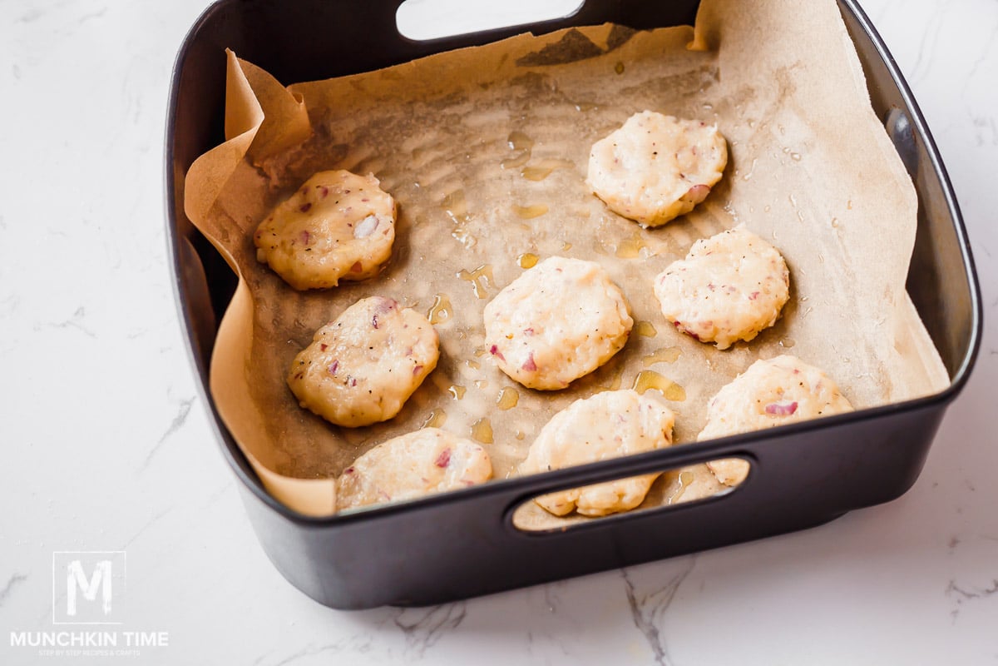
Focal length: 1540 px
> How wide must the gripper open to fit around the raw chicken nugget patty at column 595, row 444? Report lengths in cm.
6.1 cm
> What's the camera depth reading for the raw chicken nugget patty at column 595, row 444? Report lengths in cm.
59.4 cm
> Determine the length of the raw chicken patty with red flecks at column 412, row 469. Report lengths in cm.
5.8 cm
> Report the depth value at the raw chicken patty with red flecks at column 412, row 469. Report lengths in cm.
58.6 cm
